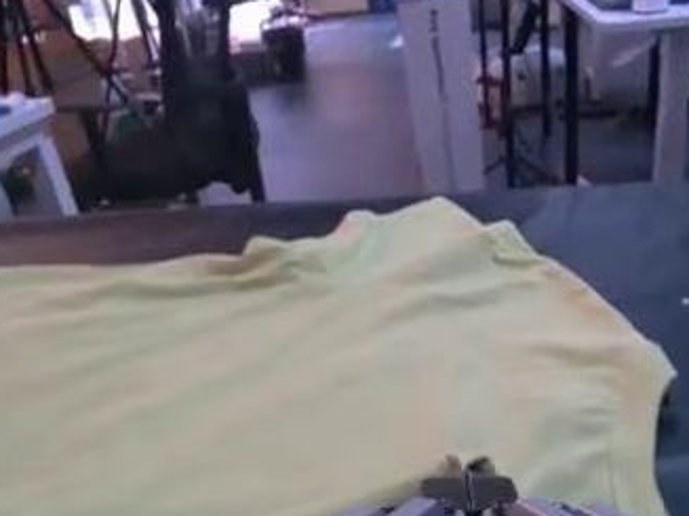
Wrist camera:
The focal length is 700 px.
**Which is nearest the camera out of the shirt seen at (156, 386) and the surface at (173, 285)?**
The shirt seen at (156, 386)

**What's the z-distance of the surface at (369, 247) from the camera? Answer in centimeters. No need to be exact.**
53 centimeters

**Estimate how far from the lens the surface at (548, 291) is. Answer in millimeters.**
426 millimeters

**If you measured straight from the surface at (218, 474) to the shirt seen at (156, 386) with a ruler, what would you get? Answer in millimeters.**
94 millimeters

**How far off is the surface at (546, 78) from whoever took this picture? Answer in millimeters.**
3273 millimeters

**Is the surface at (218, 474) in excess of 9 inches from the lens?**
Yes

